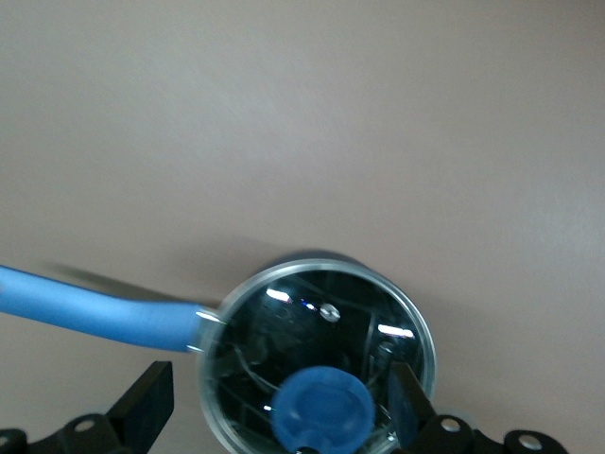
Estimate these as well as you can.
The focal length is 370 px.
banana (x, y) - not in the image
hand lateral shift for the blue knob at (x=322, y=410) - right 2.1 centimeters
